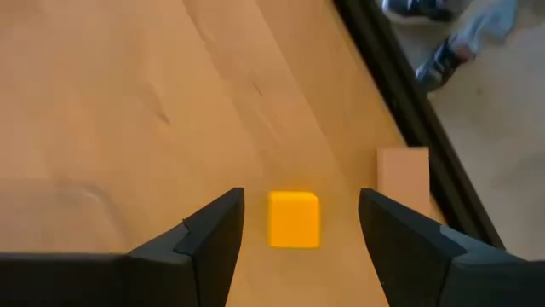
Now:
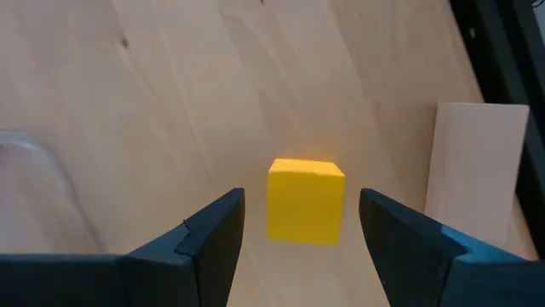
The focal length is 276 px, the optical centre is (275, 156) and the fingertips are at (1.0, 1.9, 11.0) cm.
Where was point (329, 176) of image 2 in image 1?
[306, 200]
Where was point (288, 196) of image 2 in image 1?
[280, 214]
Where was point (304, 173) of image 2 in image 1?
[291, 200]
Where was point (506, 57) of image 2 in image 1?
[415, 118]
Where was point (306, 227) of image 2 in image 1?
[294, 236]
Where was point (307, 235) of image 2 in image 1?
[295, 242]
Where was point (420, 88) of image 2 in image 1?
[364, 139]
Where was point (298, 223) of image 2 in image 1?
[288, 234]
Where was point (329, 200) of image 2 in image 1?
[309, 218]
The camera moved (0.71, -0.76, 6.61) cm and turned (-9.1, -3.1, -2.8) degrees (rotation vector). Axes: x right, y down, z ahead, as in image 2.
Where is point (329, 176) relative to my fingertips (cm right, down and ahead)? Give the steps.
Match in image 1: (306, 200)
Lens distortion: small
With the camera's turn undone = (306, 200) rotated by (9.1, 3.1, 2.8) degrees = (320, 158)
Parallax in y = 158 − 176 = -18 px
Pixels from centre = 158 − 156 = 2 px
Depth = (focal length × move down − pixels from centre × move ahead) ÷ parallax = (276 × (-0.76) − 2 × 6.61) ÷ (-18) = (-209.76 − 13.22) ÷ (-18) = -222.98 ÷ (-18) = 12.4 cm
Right of the camera = (x − centre x) × depth ÷ focal length = (329 − 275) × 12.4 ÷ 276 = 2.4 cm
Down from the camera = (y − centre y) × depth ÷ focal length = (176 − 156) × 12.4 ÷ 276 = 0.9 cm
Offset = (right, down, depth) − fingertips = (2.4, 0.9, 12.4) − (1.0, 1.9, 11.0) = (1.4, -1.0, 1.4) cm
Between the fingers? no
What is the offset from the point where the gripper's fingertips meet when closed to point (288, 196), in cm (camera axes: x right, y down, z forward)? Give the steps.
Match in image 1: (280, 214)
Lens distortion: small
With the camera's turn undone = (280, 214) rotated by (9.1, 3.1, 2.8) degrees = (293, 170)
Parallax in y = 170 − 196 = -26 px
Pixels from centre = 170 − 156 = 14 px
Depth = (focal length × move down − pixels from centre × move ahead) ÷ parallax = (276 × (-0.76) − 14 × 6.61) ÷ (-26) = (-209.76 − 92.54) ÷ (-26) = -302.3 ÷ (-26) = 11.6 cm
Right of the camera = (x − centre x) × depth ÷ focal length = (288 − 275) × 11.6 ÷ 276 = 0.5 cm
Down from the camera = (y − centre y) × depth ÷ focal length = (196 − 156) × 11.6 ÷ 276 = 1.7 cm
Offset = (right, down, depth) − fingertips = (0.5, 1.7, 11.6) − (1.0, 1.9, 11.0) = (-0.5, -0.2, 0.6) cm
Between the fingers? maybe
